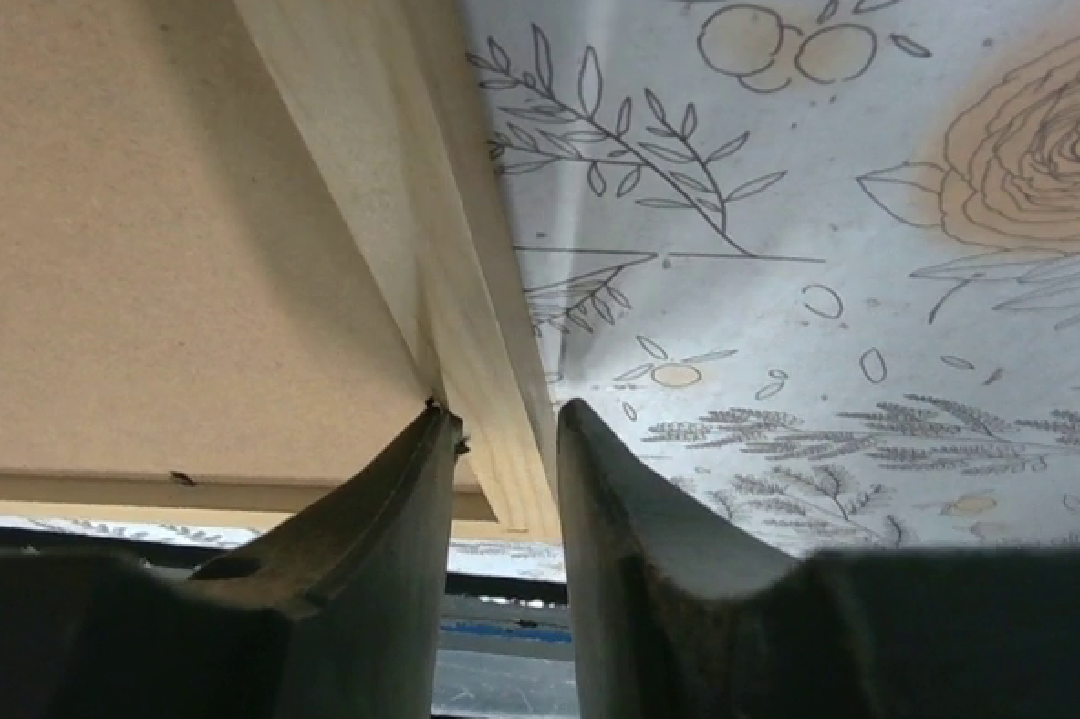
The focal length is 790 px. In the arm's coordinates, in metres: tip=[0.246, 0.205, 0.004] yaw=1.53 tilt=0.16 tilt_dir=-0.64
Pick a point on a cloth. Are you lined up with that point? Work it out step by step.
Cloth: pixel (913, 236)
Spot straight below the gripper: (503, 414)
Offset right in the image ~ 0.057 m
Offset up in the image ~ 0.049 m
Image right, in the arm's axes = (cos(yaw), sin(yaw)) = (cos(1.53), sin(1.53)) = (0.041, 0.999)
Image up, in the arm's axes = (-sin(yaw), cos(yaw)) = (-0.999, 0.041)
Move = offset right * image right + offset up * image up = 0.057 * (0.041, 0.999) + 0.049 * (-0.999, 0.041) = (-0.047, 0.059) m
New position = tip + move = (0.246, 0.205) + (-0.047, 0.059) = (0.199, 0.264) m
Length of the move = sqrt((-0.047)**2 + 0.059**2) = 0.075 m
Lined up (within 0.02 m)? 0.075 >= 0.02, so no
